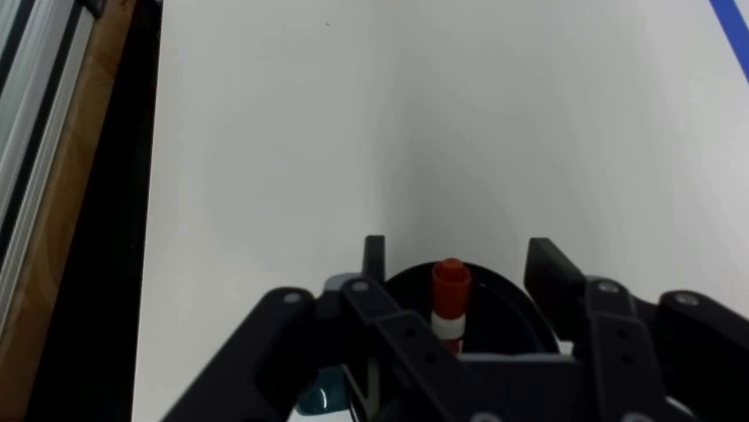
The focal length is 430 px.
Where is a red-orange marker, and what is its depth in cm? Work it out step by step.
Location: (451, 279)
Edge pixels: (432, 305), (466, 306)
Size in the image = √((466 − 432)² + (306 − 305)²) = 34 px
Actual size ≈ 1.5 cm
Distance = focal length × actual size / size in the image = 430 × 1.5 / 34 = 19.0 cm
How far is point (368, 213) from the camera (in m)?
0.325
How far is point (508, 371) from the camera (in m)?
0.092
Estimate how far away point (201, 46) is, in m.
0.373
